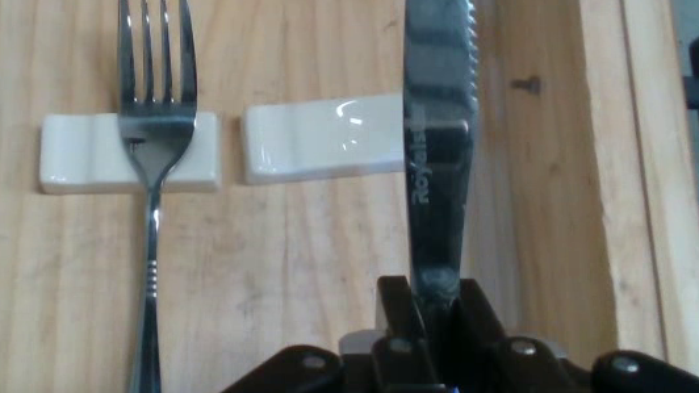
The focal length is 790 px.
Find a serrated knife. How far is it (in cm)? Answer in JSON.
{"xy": [439, 103], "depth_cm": 16.0}
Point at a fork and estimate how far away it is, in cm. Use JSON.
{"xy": [155, 221], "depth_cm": 32.6}
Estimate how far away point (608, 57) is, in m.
0.279
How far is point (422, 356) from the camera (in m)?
0.136
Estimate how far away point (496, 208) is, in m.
0.354
